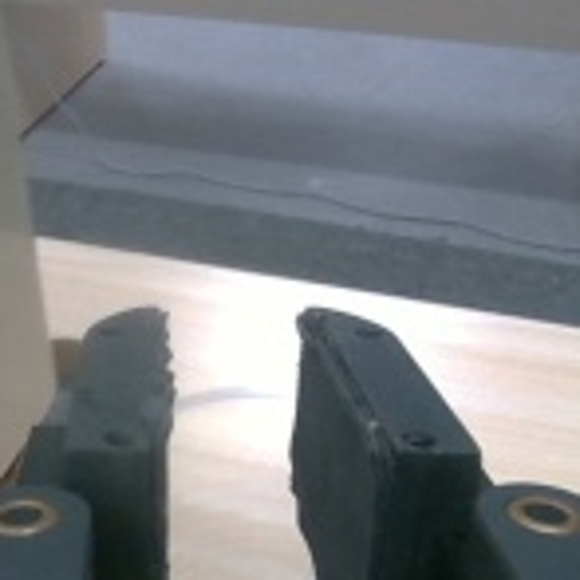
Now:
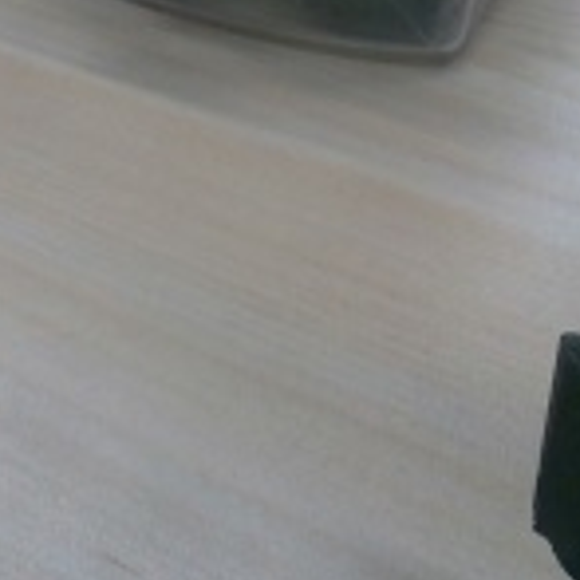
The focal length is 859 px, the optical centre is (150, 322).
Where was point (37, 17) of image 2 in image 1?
out of view
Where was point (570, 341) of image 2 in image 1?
on the gripper
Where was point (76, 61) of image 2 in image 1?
out of view
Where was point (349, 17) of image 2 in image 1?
out of view
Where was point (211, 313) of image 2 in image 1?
out of view
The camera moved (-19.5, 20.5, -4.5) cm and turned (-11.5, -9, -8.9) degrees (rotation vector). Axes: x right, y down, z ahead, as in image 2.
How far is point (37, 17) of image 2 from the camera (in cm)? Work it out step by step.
Same point in image 1: out of view, so can't triangulate
Estimated depth ≈ 21.9 cm
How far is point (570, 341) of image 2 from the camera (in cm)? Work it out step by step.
Same point in image 1: it moves with the camera, so can't triangulate
Estimated depth ≈ 9.3 cm
